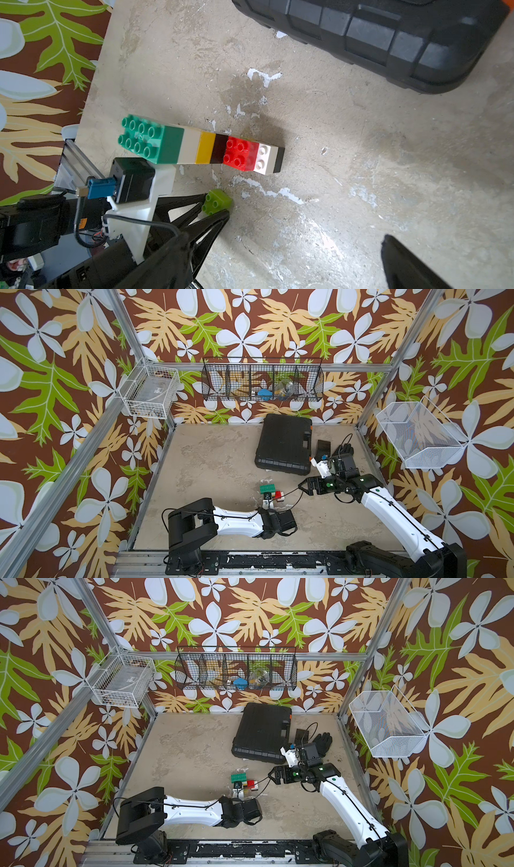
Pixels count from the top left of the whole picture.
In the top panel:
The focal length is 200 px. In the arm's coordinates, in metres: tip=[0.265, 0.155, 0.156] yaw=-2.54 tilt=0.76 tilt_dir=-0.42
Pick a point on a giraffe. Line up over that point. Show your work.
Giraffe: at (201, 148)
Spot straight below the gripper: (339, 202)
Offset right in the picture ≈ -0.119 m
Offset up in the picture ≈ 0.053 m
Picture right, in the arm's axes = (cos(yaw), sin(yaw)) = (cos(-2.54), sin(-2.54)) = (-0.824, -0.566)
Picture up, in the arm's axes = (-sin(yaw), cos(yaw)) = (0.566, -0.824)
Move = offset right × picture right + offset up × picture up = -0.119 × (-0.824, -0.566) + 0.053 × (0.566, -0.824) = (0.128, 0.024) m
Target = tip + move = (0.265, 0.155) + (0.128, 0.024) = (0.393, 0.179) m
Distance to move = √(0.128² + 0.024²) = 0.130 m
Lined up already (within 0.02 m)? 0.130 ≥ 0.02, so no
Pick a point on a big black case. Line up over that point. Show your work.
Big black case: at (381, 14)
Spot straight below the gripper: (339, 202)
Offset right in the picture ≈ 0.052 m
Offset up in the picture ≈ 0.145 m
Picture right, in the arm's axes = (cos(yaw), sin(yaw)) = (cos(-2.54), sin(-2.54)) = (-0.824, -0.566)
Picture up, in the arm's axes = (-sin(yaw), cos(yaw)) = (0.566, -0.824)
Move = offset right × picture right + offset up × picture up = 0.052 × (-0.824, -0.566) + 0.145 × (0.566, -0.824) = (0.039, -0.149) m
Target = tip + move = (0.265, 0.155) + (0.039, -0.149) = (0.304, 0.006) m
Distance to move = √(0.039² + (-0.149)²) = 0.154 m
Lined up already (within 0.02 m)? 0.154 ≥ 0.02, so no
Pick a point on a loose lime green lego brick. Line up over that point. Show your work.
Loose lime green lego brick: at (217, 199)
Spot straight below the gripper: (339, 202)
Offset right in the picture ≈ -0.168 m
Offset up in the picture ≈ -0.007 m
Picture right, in the arm's axes = (cos(yaw), sin(yaw)) = (cos(-2.54), sin(-2.54)) = (-0.824, -0.566)
Picture up, in the arm's axes = (-sin(yaw), cos(yaw)) = (0.566, -0.824)
Move = offset right × picture right + offset up × picture up = -0.168 × (-0.824, -0.566) + (-0.007) × (0.566, -0.824) = (0.134, 0.101) m
Target = tip + move = (0.265, 0.155) + (0.134, 0.101) = (0.399, 0.256) m
Distance to move = √(0.134² + 0.101²) = 0.168 m
Lined up already (within 0.02 m)? 0.168 ≥ 0.02, so no
